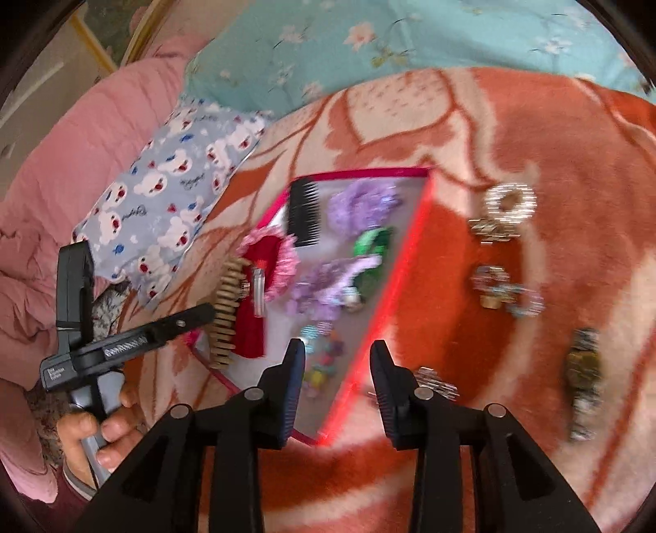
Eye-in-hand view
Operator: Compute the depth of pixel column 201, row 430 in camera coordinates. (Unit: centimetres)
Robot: It's about 6.2cm away.
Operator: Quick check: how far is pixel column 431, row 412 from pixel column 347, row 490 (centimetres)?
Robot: Approximately 13.0cm.
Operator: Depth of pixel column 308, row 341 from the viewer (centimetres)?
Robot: 22.4cm from the camera.
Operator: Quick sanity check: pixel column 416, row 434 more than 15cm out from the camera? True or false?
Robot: false
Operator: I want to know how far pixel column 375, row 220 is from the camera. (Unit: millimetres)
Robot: I'd say 251mm.
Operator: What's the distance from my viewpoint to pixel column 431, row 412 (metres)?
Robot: Estimated at 0.066m.
